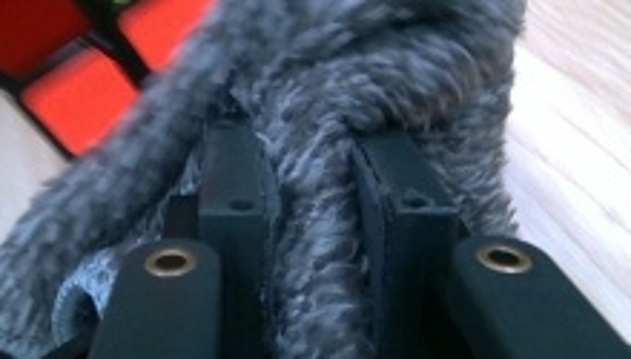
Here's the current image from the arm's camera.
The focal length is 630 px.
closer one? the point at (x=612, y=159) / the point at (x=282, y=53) The closer one is the point at (x=282, y=53).
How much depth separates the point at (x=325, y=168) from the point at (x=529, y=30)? Approximately 133 mm.
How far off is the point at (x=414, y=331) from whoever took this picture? I'd say 79 mm.
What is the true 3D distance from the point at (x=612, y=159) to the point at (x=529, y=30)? 54 mm or so.
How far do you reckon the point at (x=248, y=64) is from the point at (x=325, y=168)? About 20 mm.
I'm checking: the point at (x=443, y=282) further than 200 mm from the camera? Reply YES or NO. NO
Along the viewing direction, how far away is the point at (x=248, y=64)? Roughly 92 mm.
